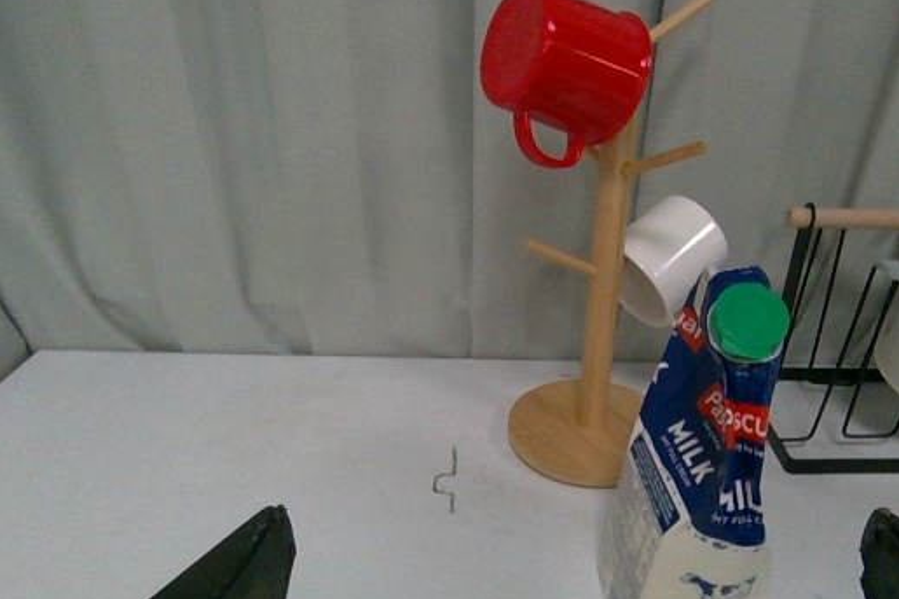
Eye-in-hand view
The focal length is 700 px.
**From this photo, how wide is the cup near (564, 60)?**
3.5 inches

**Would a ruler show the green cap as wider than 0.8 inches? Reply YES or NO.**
YES

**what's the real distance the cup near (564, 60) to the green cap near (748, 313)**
6.7 inches

